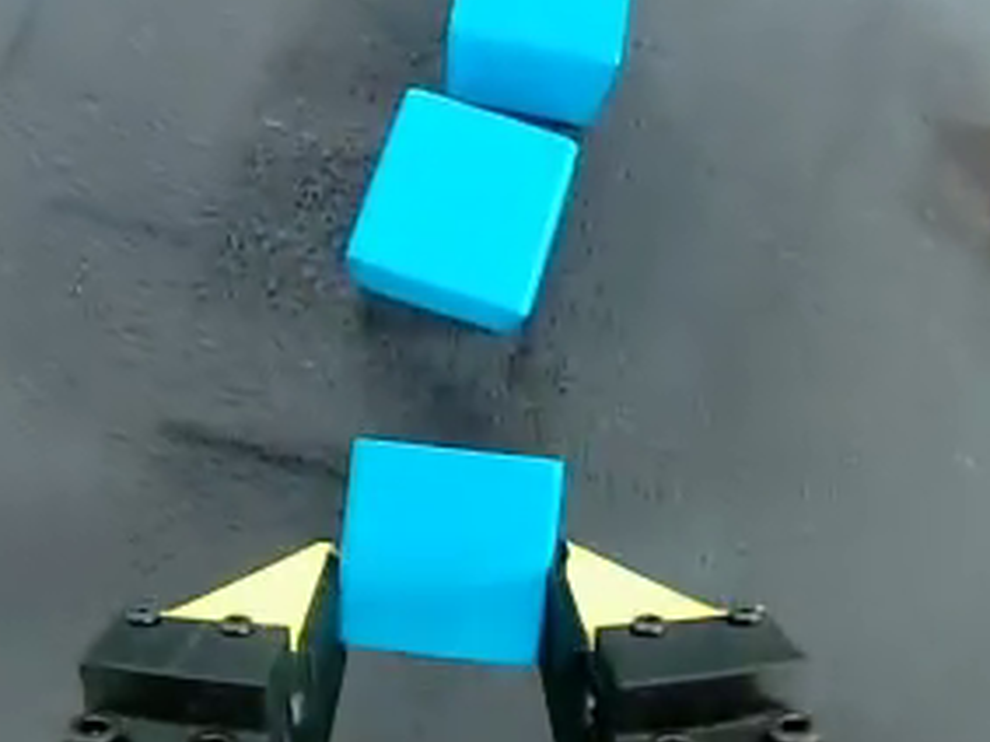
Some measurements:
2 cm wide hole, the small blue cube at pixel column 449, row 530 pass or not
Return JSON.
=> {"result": false}
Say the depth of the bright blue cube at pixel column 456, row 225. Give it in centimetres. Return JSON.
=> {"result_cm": 11.5}
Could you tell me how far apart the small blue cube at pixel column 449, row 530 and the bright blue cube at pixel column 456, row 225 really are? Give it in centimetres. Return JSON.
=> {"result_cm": 4.6}
